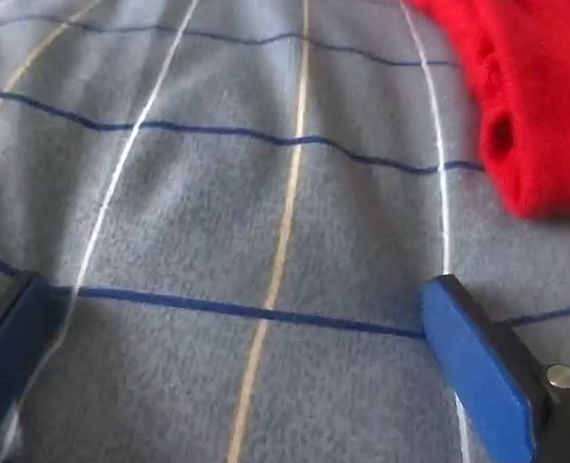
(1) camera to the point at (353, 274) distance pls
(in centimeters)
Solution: 9.8 centimeters
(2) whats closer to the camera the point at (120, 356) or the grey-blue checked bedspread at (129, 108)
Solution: the point at (120, 356)
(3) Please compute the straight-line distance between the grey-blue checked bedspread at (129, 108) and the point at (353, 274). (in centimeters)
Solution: 7.9 centimeters
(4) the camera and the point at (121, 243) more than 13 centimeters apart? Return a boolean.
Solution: false
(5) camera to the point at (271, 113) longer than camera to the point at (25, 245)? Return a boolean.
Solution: true
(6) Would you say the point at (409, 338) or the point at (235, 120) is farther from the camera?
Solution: the point at (235, 120)
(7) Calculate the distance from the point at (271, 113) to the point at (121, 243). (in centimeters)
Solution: 5.7 centimeters
